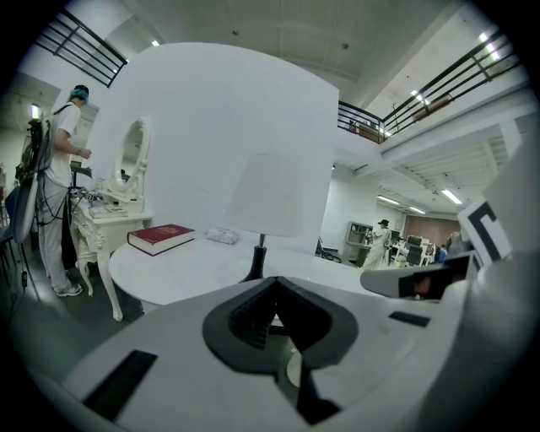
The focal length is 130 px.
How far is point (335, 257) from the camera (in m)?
3.090
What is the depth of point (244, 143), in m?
0.738
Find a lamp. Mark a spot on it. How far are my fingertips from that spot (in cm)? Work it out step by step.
Where the fingertips would meet: at (279, 273), depth ≈ 11.0 cm
Lamp: at (265, 204), depth ≈ 25.1 cm
Forward = object depth − fingertip depth = 25.1 − 11.0 = 14.1 cm
Right of the fingertips ≈ -1.9 cm
Down from the fingertips ≈ -7.4 cm
Straight-line distance = √(forward² + right² + down²) = √(14.1² + (-1.9)² + (-7.4)²) = 16.0 cm
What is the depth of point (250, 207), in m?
0.250
